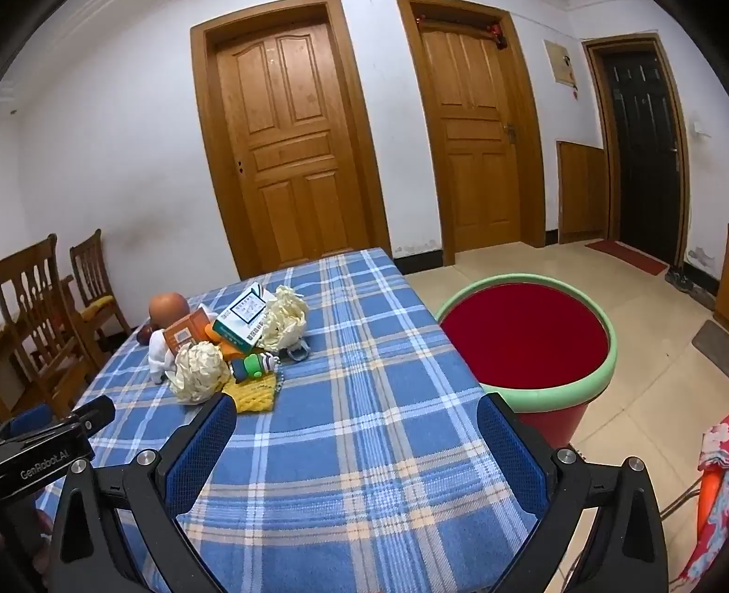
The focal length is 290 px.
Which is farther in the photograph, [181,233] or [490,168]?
[490,168]

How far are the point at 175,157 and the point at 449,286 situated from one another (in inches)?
71.53

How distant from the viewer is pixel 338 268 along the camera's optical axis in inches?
20.12

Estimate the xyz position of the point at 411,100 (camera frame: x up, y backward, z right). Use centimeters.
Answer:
(118.6, -142.5, 28.7)

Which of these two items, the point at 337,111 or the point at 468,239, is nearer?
the point at 337,111

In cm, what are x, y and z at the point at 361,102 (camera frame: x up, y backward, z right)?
(112.4, -139.1, -0.9)

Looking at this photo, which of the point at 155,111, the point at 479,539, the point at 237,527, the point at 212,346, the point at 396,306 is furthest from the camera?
the point at 155,111

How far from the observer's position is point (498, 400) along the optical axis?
0.095 metres

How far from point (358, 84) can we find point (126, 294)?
2052 millimetres

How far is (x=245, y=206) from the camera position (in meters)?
1.724

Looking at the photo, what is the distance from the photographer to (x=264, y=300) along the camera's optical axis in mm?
324

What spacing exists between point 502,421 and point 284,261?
1962 mm

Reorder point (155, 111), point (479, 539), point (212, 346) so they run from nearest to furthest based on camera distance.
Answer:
1. point (479, 539)
2. point (212, 346)
3. point (155, 111)

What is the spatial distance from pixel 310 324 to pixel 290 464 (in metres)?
0.198

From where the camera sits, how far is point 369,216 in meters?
1.746

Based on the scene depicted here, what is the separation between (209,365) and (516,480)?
0.812ft

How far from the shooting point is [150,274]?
1528 millimetres

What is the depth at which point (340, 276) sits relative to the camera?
0.472 metres

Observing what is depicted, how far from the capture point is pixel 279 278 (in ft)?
1.722

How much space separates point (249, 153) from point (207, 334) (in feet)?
5.679

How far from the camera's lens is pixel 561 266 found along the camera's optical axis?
64.28 inches

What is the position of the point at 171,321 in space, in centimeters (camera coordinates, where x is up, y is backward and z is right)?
(-3.7, -40.7, -32.6)

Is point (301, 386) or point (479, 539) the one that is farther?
point (301, 386)
